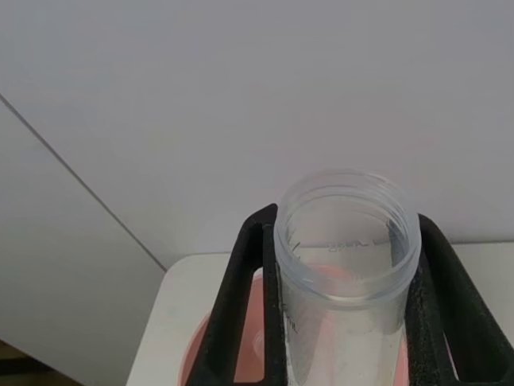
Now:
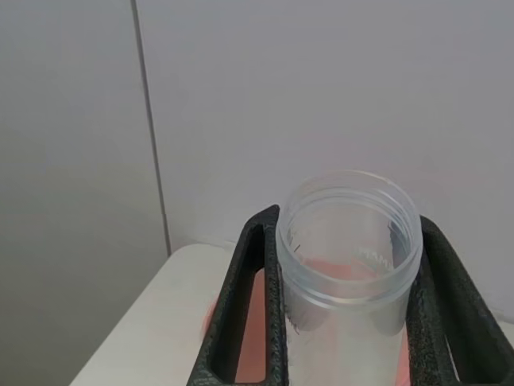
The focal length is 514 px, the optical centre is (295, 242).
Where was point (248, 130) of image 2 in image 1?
[166, 149]
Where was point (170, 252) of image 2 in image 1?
[164, 268]
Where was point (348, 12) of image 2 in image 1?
[188, 0]
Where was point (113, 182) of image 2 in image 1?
[81, 231]
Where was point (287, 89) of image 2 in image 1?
[178, 99]
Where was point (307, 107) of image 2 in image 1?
[207, 109]
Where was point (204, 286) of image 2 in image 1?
[203, 302]
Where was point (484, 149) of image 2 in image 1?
[414, 85]
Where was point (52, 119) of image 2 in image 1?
out of view
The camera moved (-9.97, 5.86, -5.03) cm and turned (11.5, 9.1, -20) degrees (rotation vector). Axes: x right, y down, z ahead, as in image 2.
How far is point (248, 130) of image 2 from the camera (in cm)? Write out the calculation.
Match in image 1: (166, 149)
Lens distortion: small
With the camera's turn undone = (166, 149) rotated by (-11.5, -9.1, 20) degrees = (104, 196)
Shift in x = 104 - 248 = -144 px
Pixels from centre = 104 - 295 = -191 px
Depth = (focal length * move right - pixels from centre * move ahead) / shift = (514 * (-9.97) - (-191) * (-5.03)) / (-144) = (-5124.58 - 960.73) / (-144) = -6085.31 / (-144) = 42.3 cm
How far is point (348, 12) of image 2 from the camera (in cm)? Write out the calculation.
Match in image 1: (188, 0)
Lens distortion: small
With the camera's turn undone = (188, 0) rotated by (-11.5, -9.1, 20) degrees = (182, 75)
Shift in x = 182 - 348 = -166 px
Pixels from centre = 182 - 295 = -113 px
Depth = (focal length * move right - pixels from centre * move ahead) / shift = (514 * (-9.97) - (-113) * (-5.03)) / (-166) = (-5124.58 - 568.39) / (-166) = -5692.97 / (-166) = 34.3 cm
